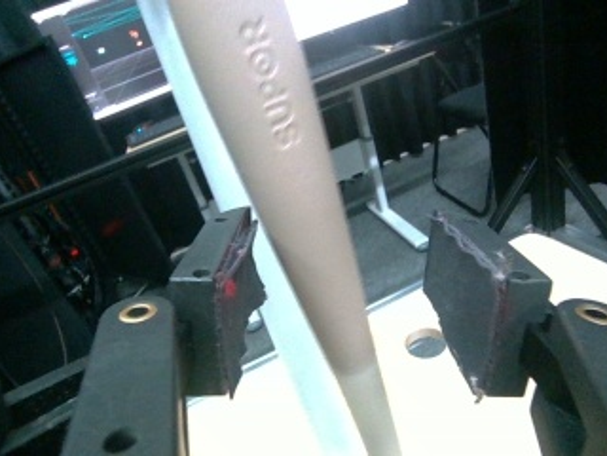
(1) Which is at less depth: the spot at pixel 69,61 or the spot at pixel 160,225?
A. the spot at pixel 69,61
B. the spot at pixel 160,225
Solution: A
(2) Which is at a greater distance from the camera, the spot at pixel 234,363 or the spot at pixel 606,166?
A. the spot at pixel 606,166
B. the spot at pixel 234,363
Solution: A
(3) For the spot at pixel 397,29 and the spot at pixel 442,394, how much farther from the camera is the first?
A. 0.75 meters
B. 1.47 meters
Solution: B
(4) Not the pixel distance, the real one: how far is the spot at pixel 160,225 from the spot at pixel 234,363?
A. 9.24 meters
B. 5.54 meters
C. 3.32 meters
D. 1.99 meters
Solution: D
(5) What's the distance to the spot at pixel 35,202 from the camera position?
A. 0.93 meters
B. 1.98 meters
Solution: A
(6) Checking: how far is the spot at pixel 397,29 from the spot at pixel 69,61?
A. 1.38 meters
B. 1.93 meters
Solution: A
